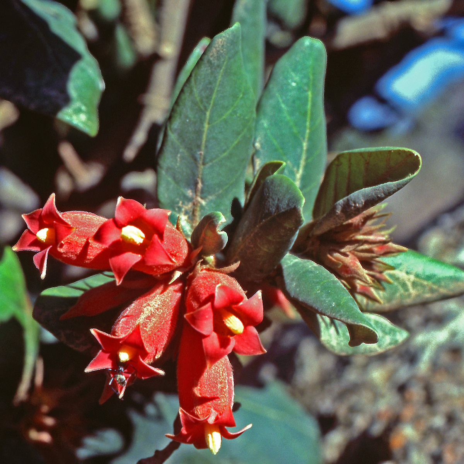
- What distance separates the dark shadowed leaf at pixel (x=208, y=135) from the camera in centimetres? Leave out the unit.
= 16.1
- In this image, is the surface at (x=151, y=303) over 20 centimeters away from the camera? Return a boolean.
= false
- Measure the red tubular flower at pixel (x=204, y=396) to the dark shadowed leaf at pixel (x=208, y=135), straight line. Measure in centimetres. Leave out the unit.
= 6.1
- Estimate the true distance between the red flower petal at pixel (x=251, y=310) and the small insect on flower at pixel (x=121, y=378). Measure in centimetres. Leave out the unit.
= 3.3
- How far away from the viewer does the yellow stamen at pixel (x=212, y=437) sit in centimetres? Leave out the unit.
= 14.8
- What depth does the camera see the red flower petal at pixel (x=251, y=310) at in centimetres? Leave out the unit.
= 13.9
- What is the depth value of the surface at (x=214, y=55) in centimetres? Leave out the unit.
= 15.3
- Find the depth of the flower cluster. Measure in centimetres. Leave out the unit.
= 14.8
